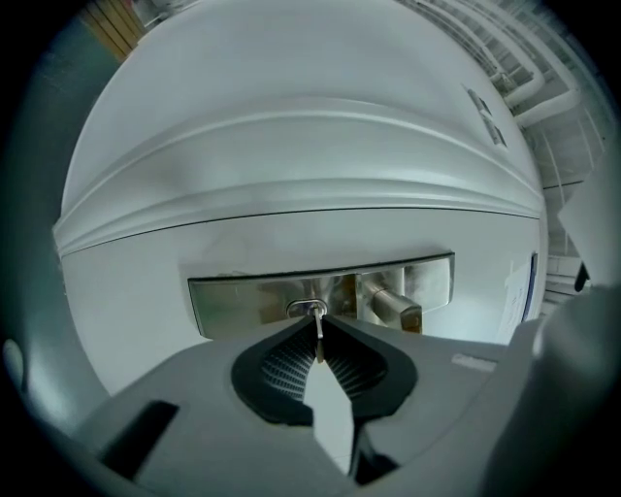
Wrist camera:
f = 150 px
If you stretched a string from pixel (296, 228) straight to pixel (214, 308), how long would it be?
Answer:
About 10.4 centimeters.
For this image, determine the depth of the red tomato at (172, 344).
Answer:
Can't see any red tomato.
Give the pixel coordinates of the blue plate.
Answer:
Can't see any blue plate.
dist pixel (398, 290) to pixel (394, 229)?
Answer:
About 6.4 centimeters.
